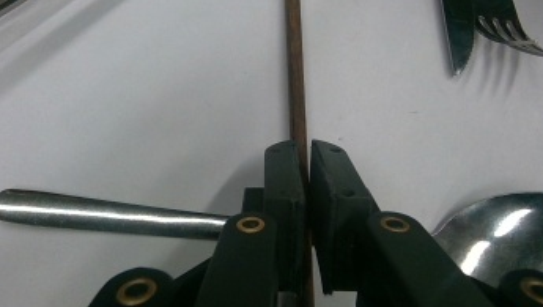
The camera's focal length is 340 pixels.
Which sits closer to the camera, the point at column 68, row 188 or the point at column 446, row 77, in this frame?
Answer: The point at column 68, row 188
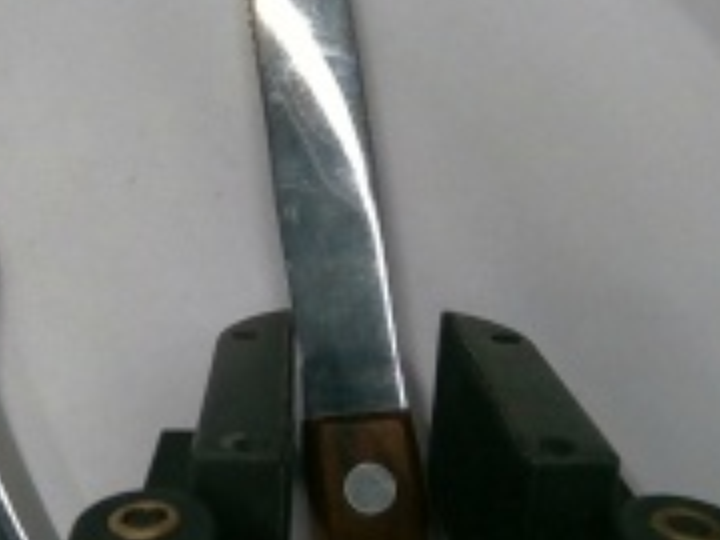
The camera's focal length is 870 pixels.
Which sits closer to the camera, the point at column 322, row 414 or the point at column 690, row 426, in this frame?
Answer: The point at column 322, row 414
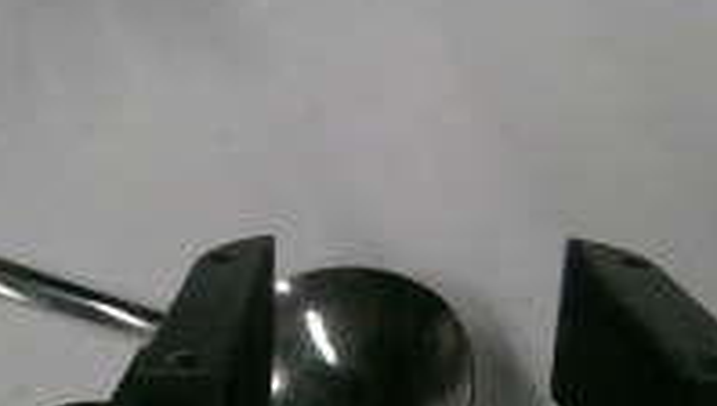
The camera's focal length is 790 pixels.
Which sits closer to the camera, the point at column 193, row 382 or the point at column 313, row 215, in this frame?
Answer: The point at column 193, row 382
